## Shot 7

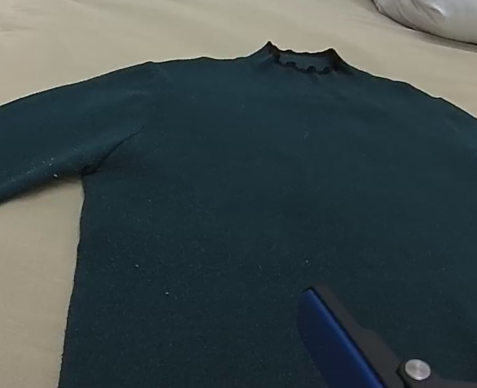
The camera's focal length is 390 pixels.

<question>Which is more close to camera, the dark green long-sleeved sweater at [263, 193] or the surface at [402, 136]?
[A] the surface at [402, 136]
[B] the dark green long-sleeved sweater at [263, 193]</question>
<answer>B</answer>
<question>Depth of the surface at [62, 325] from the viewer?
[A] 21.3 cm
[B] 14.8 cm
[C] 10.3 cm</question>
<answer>A</answer>
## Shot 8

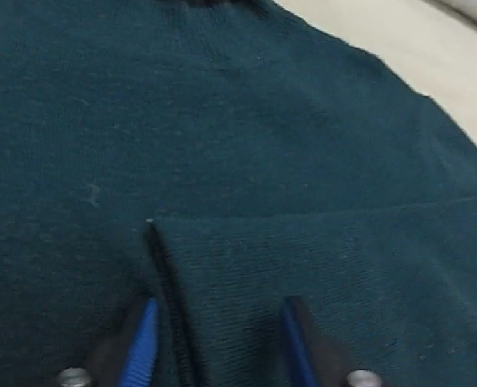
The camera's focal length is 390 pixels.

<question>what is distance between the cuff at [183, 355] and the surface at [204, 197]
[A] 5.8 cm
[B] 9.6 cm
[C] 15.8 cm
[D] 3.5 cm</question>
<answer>A</answer>
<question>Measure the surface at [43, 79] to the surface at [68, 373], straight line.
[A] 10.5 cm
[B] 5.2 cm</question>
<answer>A</answer>
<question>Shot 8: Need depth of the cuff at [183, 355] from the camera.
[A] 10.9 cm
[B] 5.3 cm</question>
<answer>A</answer>
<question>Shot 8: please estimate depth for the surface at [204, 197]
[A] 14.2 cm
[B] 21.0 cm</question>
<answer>A</answer>
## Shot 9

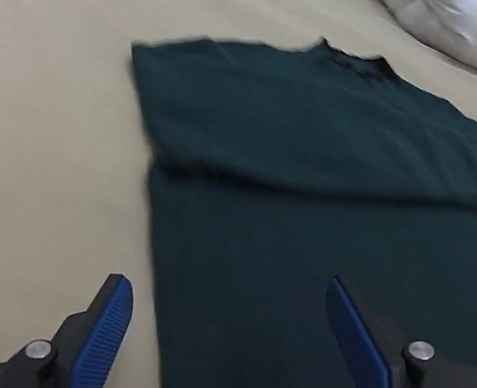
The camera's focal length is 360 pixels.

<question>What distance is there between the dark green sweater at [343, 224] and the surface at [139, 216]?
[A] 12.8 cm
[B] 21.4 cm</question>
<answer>A</answer>
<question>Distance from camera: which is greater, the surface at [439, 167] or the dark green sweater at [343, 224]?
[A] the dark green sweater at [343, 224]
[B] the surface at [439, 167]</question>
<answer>B</answer>
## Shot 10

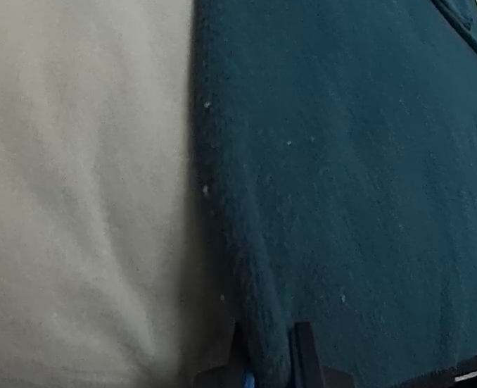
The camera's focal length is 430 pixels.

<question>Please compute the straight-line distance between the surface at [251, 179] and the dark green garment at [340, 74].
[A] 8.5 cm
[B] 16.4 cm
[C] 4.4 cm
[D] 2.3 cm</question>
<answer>A</answer>
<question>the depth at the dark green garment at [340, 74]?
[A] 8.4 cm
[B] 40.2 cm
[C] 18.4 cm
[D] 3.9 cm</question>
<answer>C</answer>
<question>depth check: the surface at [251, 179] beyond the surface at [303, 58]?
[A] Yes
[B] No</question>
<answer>B</answer>
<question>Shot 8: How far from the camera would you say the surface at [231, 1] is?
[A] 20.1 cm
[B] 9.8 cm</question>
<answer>A</answer>
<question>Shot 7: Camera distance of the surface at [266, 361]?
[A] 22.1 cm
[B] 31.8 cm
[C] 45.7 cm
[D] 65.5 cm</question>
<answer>A</answer>
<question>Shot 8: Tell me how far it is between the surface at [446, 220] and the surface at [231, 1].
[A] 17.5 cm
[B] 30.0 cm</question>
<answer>A</answer>
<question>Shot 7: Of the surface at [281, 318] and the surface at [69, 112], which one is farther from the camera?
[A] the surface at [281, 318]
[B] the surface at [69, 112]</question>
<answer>B</answer>
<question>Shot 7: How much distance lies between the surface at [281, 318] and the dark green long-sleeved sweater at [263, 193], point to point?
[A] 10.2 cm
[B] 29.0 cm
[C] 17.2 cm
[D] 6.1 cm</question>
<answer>A</answer>
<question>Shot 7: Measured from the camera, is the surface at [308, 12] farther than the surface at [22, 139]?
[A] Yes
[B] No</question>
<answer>A</answer>
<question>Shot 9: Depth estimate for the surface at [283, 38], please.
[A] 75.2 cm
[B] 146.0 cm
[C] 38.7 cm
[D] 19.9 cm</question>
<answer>C</answer>
